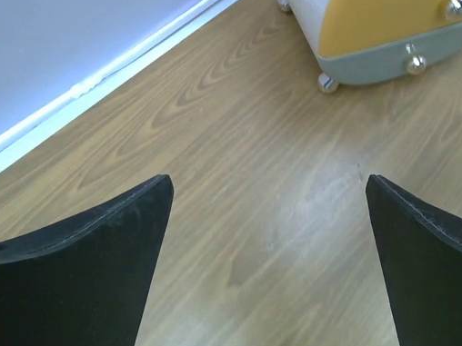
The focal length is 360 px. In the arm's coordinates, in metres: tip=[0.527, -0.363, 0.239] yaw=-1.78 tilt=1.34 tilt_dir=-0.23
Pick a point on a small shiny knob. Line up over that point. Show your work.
Small shiny knob: pixel (417, 62)
Where the gripper would land: (256, 257)
Offset right in the picture ≈ 0.155 m
Offset up in the picture ≈ 0.181 m
Picture right, in the arm's axes = (cos(yaw), sin(yaw)) = (cos(-1.78), sin(-1.78)) = (-0.208, -0.978)
Picture up, in the arm's axes = (-sin(yaw), cos(yaw)) = (0.978, -0.208)
Move = offset right × picture right + offset up × picture up = 0.155 × (-0.208, -0.978) + 0.181 × (0.978, -0.208) = (0.145, -0.189) m
New position = tip + move = (0.527, -0.363) + (0.145, -0.189) = (0.672, -0.552) m
Distance to move = √(0.145² + (-0.189)²) = 0.238 m
Already lined up (within 0.02 m)? 0.238 ≥ 0.02, so no
